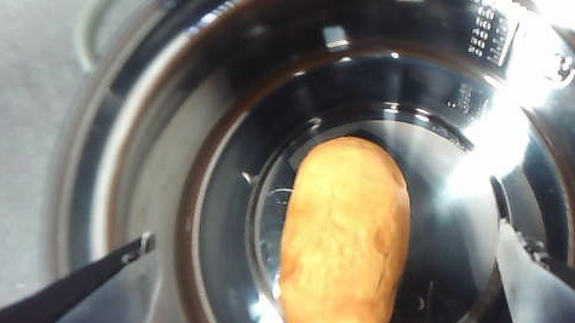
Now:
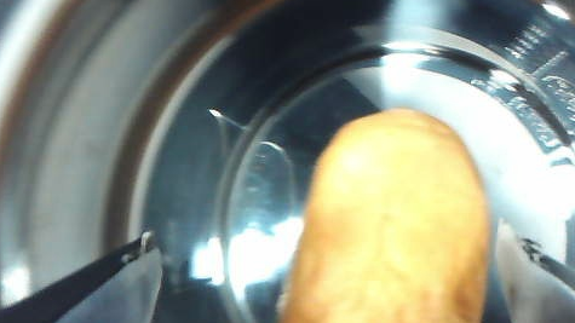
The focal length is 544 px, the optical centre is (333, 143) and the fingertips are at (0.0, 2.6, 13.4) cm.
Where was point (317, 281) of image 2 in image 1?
[294, 236]
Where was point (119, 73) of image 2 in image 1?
[183, 136]
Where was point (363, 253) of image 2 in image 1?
[319, 217]
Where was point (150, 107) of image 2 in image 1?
[204, 155]
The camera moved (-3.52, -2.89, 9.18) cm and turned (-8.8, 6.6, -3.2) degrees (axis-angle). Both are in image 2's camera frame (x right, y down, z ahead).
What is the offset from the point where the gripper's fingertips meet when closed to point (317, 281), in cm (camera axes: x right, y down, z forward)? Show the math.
Match in image 1: (294, 236)
Lens distortion: small
Without the rotation = (294, 236) rotated by (8.8, -6.6, 3.2) degrees = (228, 148)
Shift in y = 148 - 281 = -133 px
Pixels from centre = 148 - 143 = 5 px
Depth = (focal length · move down - pixels from centre · move ahead) / shift = (544 · (-2.89) - 5 · 9.18) / (-133) = (-1572.16 - 45.9) / (-133) = -1618.06 / (-133) = 12.2 cm
Right of the camera = (x - centre x) · depth / focal length = (317 - 333) · 12.2 / 544 = -0.4 cm
Down from the camera = (y - centre y) · depth / focal length = (281 - 143) · 12.2 / 544 = 3.1 cm
From the fingertips = (right, down, depth) - fingertips = (-0.4, 3.1, 12.2) - (0.0, 2.6, 13.4) = (-0.4, 0.5, -1.2) cm
If I closed now, would that point be between the fingertips? yes
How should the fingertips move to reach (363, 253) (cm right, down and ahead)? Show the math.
Match in image 1: (319, 217)
Lens distortion: small
Without the rotation = (319, 217) rotated by (8.8, -6.6, 3.2) degrees = (254, 131)
Shift in y = 131 - 253 = -122 px
Pixels from centre = 131 - 143 = -12 px
Depth = (focal length · move down - pixels from centre · move ahead) / shift = (544 · (-2.89) - (-12) · 9.18) / (-122) = (-1572.16 - (-110.16)) / (-122) = -1462 / (-122) = 12.0 cm
Right of the camera = (x - centre x) · depth / focal length = (363 - 333) · 12.0 / 544 = 0.7 cm
Down from the camera = (y - centre y) · depth / focal length = (253 - 143) · 12.0 / 544 = 2.4 cm
From the fingertips = (right, down, depth) - fingertips = (0.7, 2.4, 12.0) - (0.0, 2.6, 13.4) = (0.7, -0.2, -1.4) cm
If I closed now, would that point be between the fingertips? yes
